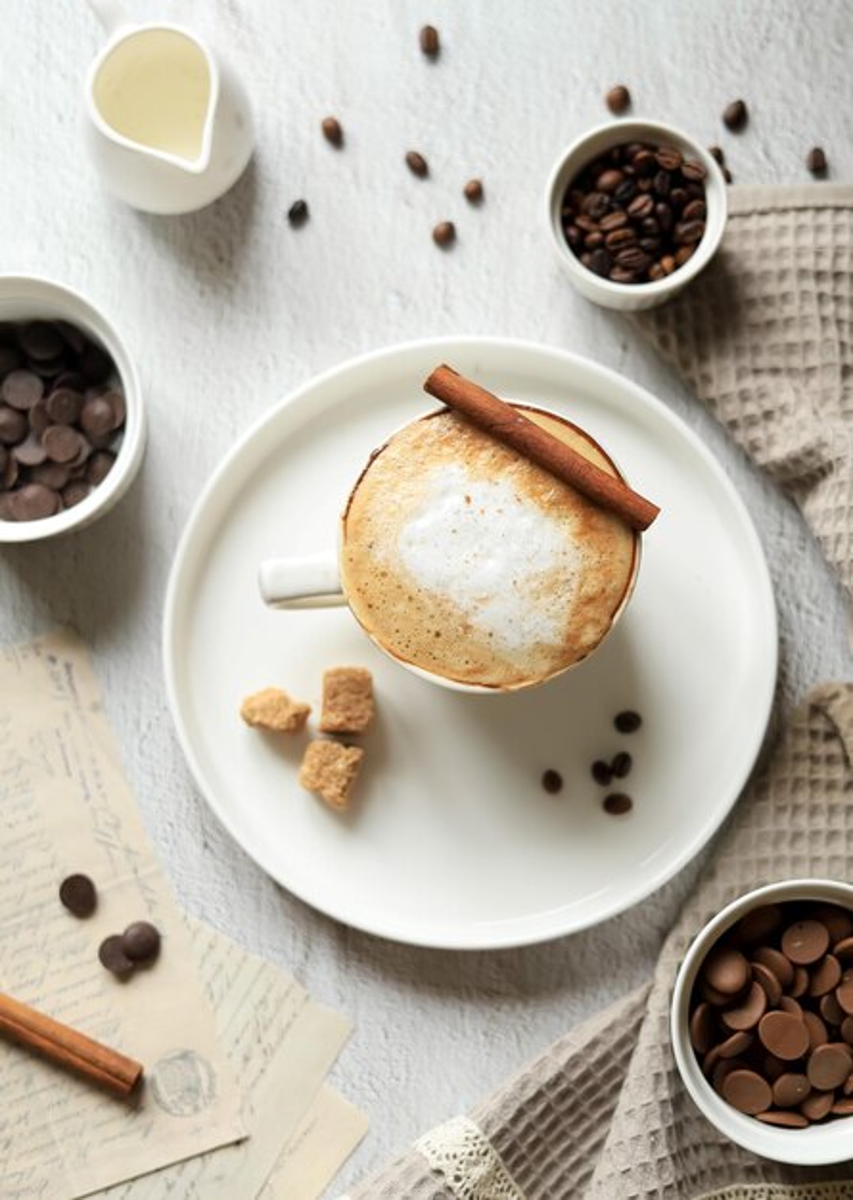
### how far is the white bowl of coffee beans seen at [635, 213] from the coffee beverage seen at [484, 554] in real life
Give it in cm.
Approximately 13.4 cm.

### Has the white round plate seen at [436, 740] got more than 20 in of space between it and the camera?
yes

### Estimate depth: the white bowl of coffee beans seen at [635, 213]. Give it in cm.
Estimated at 67.1 cm.

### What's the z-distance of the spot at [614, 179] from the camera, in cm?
It's 67.4 cm away.

